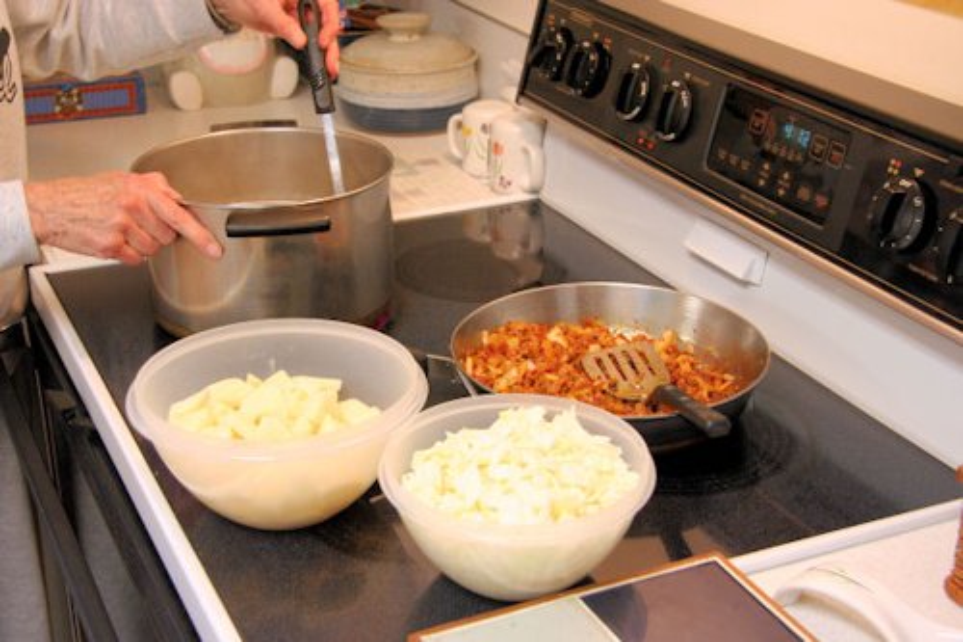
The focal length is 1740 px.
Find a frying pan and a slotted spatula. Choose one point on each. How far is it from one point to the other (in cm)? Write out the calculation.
Frying pan: at (648, 317), depth ≈ 172.0 cm
Slotted spatula: at (650, 384), depth ≈ 157.4 cm
Difference across the image ≈ 6.3 cm
Depth difference = 172.0 − 157.4 = 14.6 cm
Distance = √(difference across the image² + depth difference²) = √(6.3² + 14.6²) = 15.9 cm
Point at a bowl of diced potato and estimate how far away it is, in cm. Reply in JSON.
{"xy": [276, 415], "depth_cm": 145.0}
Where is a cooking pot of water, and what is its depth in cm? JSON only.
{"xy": [276, 230], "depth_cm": 160.0}
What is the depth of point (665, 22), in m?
1.777
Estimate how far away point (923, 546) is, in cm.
142.6
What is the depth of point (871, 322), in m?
1.590
